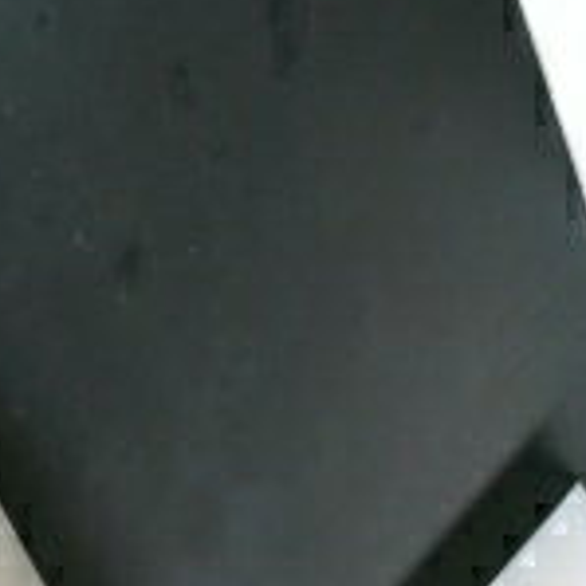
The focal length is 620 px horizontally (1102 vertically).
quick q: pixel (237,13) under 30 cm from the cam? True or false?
true

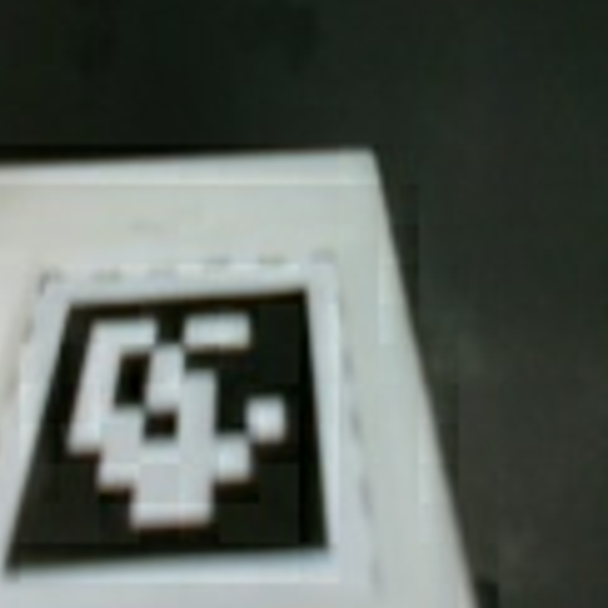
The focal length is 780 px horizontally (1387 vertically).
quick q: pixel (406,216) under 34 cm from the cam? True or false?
true

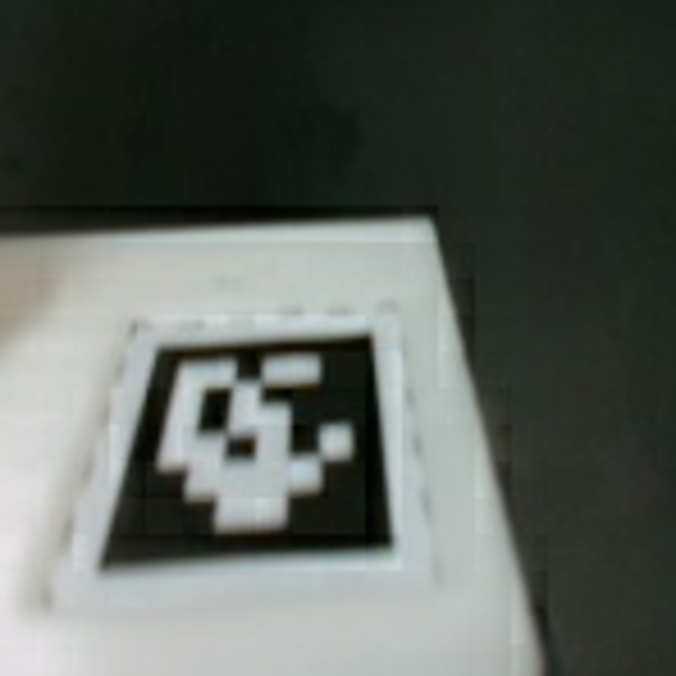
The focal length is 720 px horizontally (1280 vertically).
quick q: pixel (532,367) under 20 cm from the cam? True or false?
true

